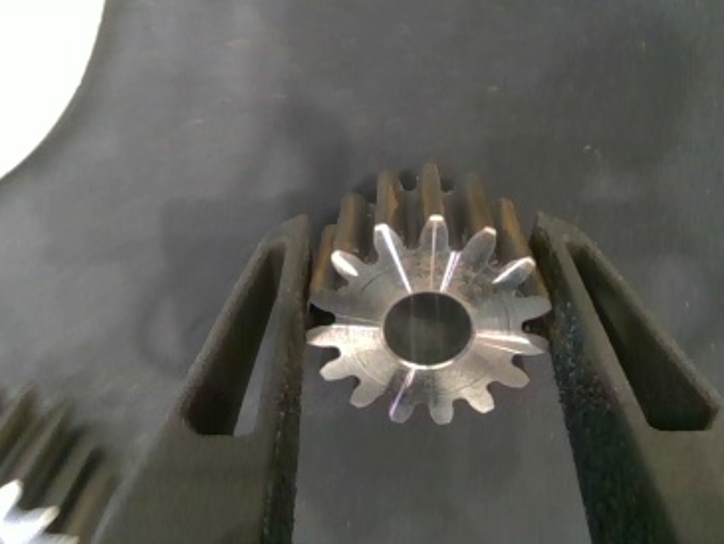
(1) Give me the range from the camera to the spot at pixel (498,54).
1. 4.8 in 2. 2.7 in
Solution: 1
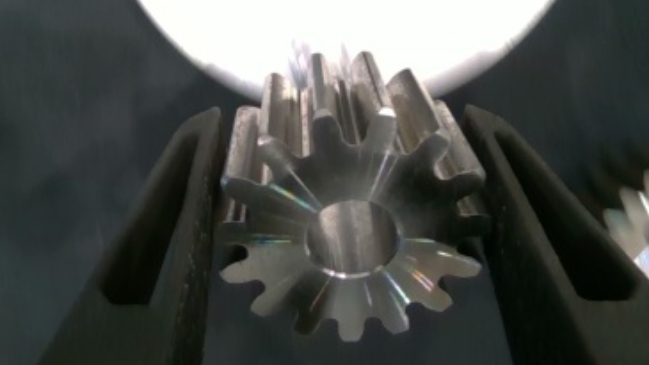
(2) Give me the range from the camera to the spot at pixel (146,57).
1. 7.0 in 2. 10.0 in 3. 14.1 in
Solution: 1
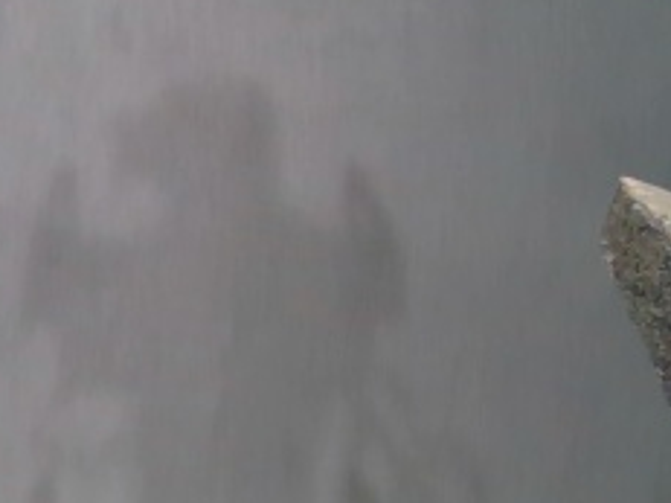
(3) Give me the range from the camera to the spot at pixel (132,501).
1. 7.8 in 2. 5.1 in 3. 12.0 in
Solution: 3
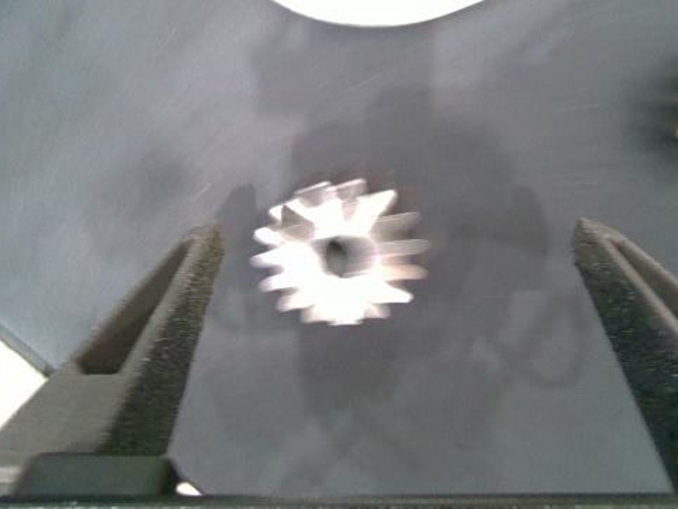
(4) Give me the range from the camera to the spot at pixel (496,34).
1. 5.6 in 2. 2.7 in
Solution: 1
